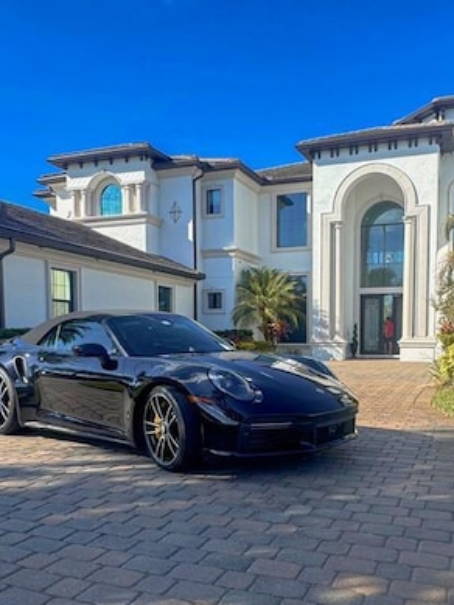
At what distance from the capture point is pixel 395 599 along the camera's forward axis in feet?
8.58

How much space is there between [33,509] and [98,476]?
845mm

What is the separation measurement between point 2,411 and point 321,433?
3927 millimetres

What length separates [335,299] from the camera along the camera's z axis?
2424 cm

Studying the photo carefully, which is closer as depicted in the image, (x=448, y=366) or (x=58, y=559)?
(x=58, y=559)

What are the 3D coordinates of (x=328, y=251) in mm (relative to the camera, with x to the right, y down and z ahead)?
(4118, -1967, 24357)

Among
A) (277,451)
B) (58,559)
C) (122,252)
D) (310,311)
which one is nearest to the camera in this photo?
(58,559)

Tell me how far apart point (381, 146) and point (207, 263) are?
8793 mm

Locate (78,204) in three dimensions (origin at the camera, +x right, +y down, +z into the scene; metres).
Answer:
(-6.68, -4.30, 28.70)

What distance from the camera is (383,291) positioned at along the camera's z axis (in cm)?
2507

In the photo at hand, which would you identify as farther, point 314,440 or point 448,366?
point 448,366

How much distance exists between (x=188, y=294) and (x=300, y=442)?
2031cm

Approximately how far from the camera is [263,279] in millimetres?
25912

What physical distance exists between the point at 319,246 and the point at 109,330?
63.5ft

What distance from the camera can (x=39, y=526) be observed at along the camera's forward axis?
12.2 feet

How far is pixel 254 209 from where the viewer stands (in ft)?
94.2

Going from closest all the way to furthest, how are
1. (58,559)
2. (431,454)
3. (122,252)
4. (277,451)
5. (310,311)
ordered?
(58,559) < (277,451) < (431,454) < (122,252) < (310,311)

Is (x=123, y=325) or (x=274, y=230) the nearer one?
(x=123, y=325)

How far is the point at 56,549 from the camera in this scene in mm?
3331

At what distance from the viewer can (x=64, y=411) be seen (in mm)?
6062

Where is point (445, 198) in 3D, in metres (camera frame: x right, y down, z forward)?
(8.39, -3.90, 23.24)

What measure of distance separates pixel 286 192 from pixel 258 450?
2510 cm

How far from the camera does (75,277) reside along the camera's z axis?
59.8ft
